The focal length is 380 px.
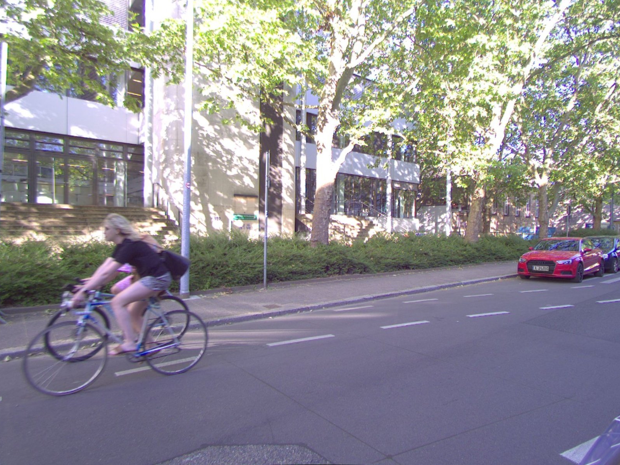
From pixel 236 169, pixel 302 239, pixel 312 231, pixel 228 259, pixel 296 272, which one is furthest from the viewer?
pixel 236 169

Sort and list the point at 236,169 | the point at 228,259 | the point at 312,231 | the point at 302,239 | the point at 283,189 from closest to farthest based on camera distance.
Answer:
the point at 228,259 < the point at 312,231 < the point at 302,239 < the point at 236,169 < the point at 283,189

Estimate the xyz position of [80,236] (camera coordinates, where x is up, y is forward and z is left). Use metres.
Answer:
(-0.11, 12.69, 7.48)

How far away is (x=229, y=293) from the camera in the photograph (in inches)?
336

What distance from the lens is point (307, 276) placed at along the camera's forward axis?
1035 cm

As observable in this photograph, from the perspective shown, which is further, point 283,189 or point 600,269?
point 283,189

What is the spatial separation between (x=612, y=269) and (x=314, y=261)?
13.1 metres

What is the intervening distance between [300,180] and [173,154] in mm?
7174

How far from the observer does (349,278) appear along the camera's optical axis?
11.0m

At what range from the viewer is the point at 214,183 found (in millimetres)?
17179

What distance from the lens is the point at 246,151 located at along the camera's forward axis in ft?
59.5

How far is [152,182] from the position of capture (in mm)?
17716

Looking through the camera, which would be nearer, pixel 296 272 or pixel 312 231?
pixel 296 272

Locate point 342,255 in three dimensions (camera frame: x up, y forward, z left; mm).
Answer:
(-633, 11207, -946)

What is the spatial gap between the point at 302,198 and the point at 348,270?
10407 millimetres

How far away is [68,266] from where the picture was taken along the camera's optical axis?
7853mm

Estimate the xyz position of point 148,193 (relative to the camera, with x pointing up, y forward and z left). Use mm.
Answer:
(1574, 16353, 6794)

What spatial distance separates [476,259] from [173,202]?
1302 cm

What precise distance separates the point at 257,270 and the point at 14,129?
14.6m

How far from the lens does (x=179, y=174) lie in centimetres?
1658

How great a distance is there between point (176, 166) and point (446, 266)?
11.8 metres

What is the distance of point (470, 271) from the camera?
13.7 metres
